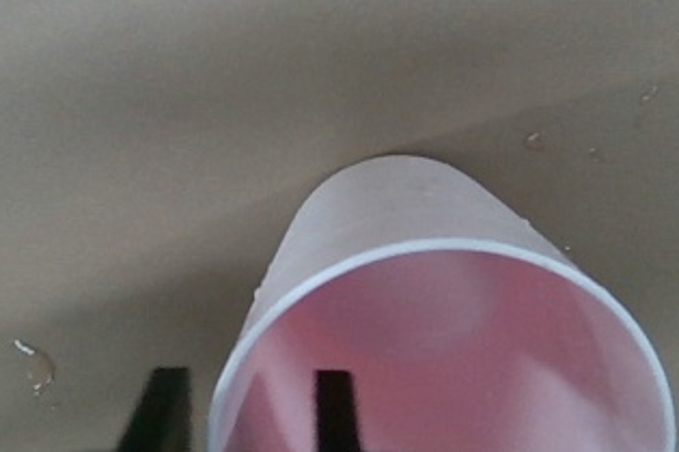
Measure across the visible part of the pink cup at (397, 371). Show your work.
Actual size ≈ 6.9 cm
Edge pixels: (212, 405), (638, 329)
Apparent size = √((638 − 212)² + (405 − 329)²) = 433 px
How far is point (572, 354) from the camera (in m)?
0.168
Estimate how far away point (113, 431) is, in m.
0.225
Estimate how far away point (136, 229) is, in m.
0.212
